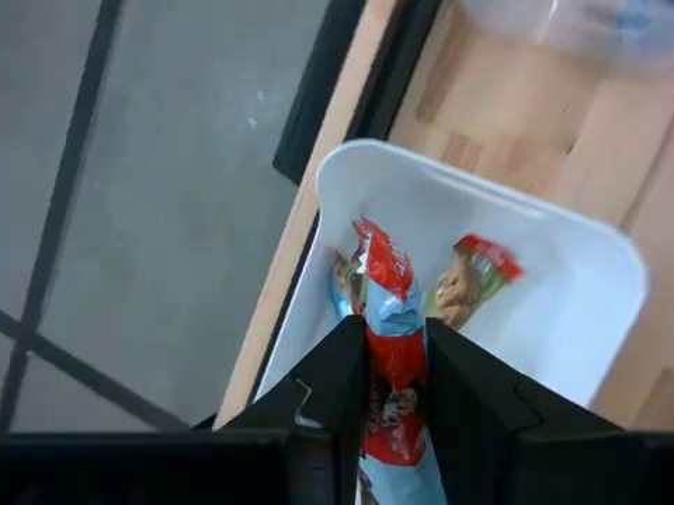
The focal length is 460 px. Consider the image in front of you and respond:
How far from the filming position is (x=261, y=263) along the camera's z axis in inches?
47.40

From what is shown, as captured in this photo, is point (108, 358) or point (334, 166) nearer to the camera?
point (334, 166)

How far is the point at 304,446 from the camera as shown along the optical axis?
0.04 m

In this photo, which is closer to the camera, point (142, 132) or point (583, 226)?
point (583, 226)

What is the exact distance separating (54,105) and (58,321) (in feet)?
2.19

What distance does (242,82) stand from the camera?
1195mm

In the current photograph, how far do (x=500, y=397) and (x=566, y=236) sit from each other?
166 mm

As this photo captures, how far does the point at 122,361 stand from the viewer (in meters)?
1.37

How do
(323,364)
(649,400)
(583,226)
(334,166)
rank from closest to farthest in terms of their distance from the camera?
(323,364)
(583,226)
(334,166)
(649,400)

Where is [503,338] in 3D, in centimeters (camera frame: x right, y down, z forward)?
(9.4, 4.9, 25.2)

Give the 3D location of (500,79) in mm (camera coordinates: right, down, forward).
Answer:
(91, -96, 249)

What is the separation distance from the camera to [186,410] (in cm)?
130.8

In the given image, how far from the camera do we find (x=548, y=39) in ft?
0.78

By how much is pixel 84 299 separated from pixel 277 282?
4.403 feet

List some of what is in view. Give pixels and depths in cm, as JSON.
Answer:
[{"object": "white bin", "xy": [572, 302], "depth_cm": 24.0}, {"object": "red-and-blue granola bar", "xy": [392, 344], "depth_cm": 8.7}]

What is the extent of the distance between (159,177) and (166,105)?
0.20m

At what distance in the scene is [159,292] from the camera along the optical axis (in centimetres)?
131.3

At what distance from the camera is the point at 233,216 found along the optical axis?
122.3 cm
